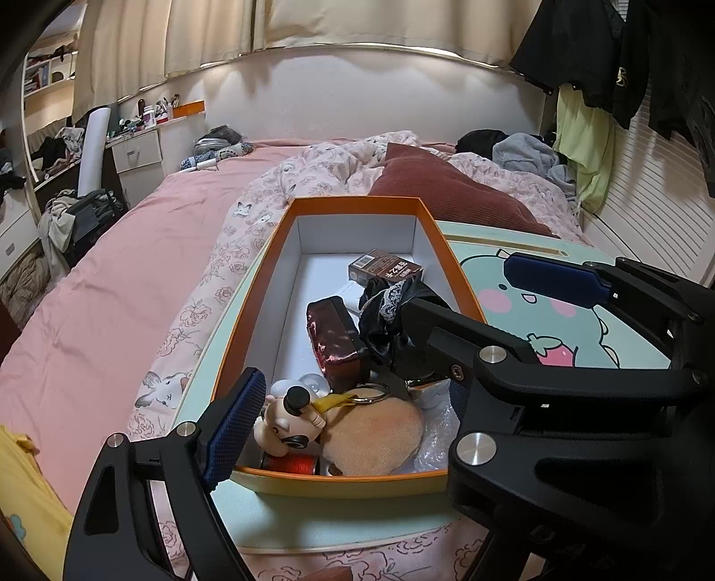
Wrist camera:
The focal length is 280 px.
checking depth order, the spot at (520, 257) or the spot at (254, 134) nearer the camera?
The spot at (520, 257)
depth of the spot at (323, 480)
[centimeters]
~8.4 centimetres
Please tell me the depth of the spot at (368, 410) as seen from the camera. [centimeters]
~13.4 centimetres
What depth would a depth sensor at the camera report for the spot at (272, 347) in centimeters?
~18.3 centimetres
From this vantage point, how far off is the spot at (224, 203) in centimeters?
~75.6 centimetres
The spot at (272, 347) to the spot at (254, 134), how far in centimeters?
~146.8 centimetres
